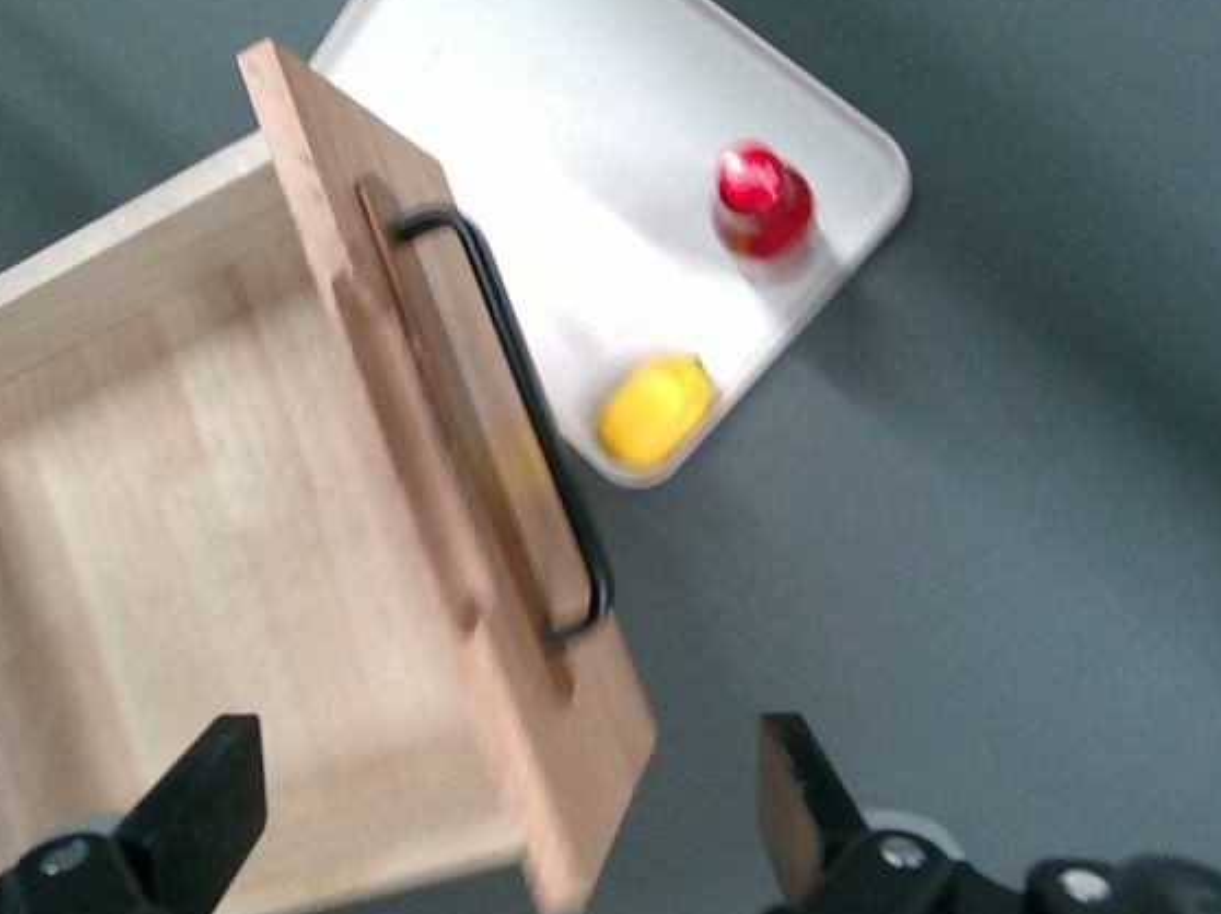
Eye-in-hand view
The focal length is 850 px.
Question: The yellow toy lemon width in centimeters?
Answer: approx. 5.0 cm

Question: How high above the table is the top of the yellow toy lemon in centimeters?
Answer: approx. 4.2 cm

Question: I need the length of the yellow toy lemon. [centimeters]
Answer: approx. 8.0 cm

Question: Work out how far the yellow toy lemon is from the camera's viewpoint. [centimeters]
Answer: approx. 52.2 cm

